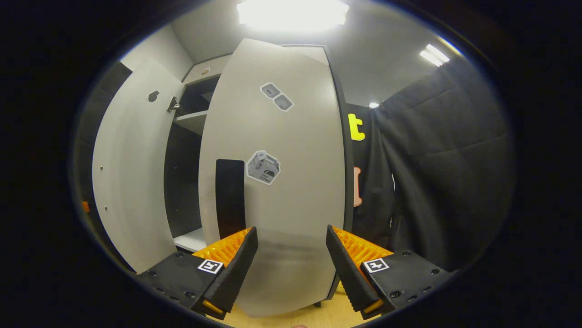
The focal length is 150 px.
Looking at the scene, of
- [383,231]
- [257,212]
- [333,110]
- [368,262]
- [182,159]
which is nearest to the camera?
[368,262]

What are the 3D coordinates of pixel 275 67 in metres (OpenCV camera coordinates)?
(-0.036, -0.257, 0.259)

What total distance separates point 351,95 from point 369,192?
41.58 inches

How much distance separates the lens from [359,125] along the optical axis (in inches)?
45.79

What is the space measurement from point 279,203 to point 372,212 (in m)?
1.078

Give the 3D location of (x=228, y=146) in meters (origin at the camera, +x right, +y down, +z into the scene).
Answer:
(-0.102, -0.038, 0.219)

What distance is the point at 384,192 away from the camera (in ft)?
3.188

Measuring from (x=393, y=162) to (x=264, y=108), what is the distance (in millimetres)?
1099

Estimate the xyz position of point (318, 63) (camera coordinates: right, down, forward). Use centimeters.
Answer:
(7.1, -30.3, 28.3)

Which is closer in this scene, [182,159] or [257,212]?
[257,212]

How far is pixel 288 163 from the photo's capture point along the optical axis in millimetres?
228

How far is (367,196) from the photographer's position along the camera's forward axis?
103.6 cm

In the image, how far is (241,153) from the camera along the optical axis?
22.0 centimetres

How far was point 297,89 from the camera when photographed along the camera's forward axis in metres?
0.254

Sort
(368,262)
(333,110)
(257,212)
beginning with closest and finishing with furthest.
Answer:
1. (368,262)
2. (257,212)
3. (333,110)

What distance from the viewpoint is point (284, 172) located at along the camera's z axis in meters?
0.225

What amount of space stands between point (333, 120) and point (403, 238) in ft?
3.652

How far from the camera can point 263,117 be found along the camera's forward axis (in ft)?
0.769

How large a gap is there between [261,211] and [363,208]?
107.3 cm

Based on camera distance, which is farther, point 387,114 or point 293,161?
point 387,114

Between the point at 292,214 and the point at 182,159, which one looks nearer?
the point at 292,214

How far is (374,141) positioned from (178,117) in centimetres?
134.3

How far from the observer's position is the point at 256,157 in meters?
0.222
